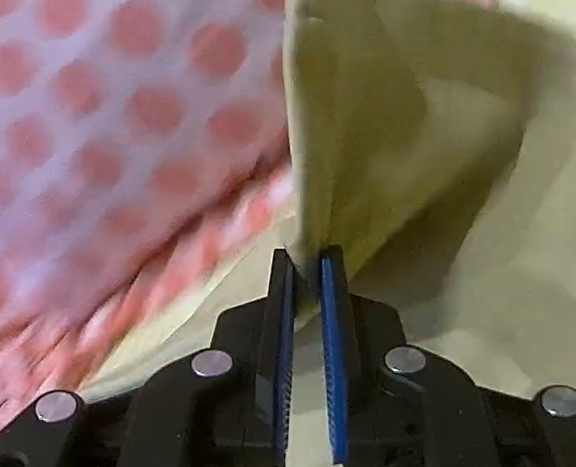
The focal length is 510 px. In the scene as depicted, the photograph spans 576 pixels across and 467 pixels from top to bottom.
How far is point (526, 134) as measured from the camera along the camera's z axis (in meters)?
0.15

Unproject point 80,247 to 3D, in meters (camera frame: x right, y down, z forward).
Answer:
(-0.113, 0.011, 0.260)

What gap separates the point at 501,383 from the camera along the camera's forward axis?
0.378 ft

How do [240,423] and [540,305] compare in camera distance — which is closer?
[240,423]

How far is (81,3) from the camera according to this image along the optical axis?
190 mm

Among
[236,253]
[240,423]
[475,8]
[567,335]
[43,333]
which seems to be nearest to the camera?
[240,423]

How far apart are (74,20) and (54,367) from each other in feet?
0.68

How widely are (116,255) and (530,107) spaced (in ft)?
0.71

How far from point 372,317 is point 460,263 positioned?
2.25 inches

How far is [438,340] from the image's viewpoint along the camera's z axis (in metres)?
0.14

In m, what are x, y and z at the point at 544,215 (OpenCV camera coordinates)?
(0.072, -0.003, 0.129)

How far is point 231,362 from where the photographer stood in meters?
0.08

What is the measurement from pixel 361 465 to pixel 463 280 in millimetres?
82

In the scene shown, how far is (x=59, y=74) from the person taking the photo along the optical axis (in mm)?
203

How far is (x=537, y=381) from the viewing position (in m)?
0.11

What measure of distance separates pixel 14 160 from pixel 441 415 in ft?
0.75

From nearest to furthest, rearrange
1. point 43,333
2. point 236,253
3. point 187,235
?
point 236,253 < point 187,235 < point 43,333

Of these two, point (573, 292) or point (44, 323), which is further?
point (44, 323)

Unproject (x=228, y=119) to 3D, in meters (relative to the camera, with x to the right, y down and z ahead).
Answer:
(-0.028, -0.052, 0.227)

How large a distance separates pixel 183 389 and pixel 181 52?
0.17 m

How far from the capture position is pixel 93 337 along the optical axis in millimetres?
280

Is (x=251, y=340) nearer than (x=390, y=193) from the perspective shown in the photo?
Yes

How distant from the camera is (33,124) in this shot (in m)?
0.21
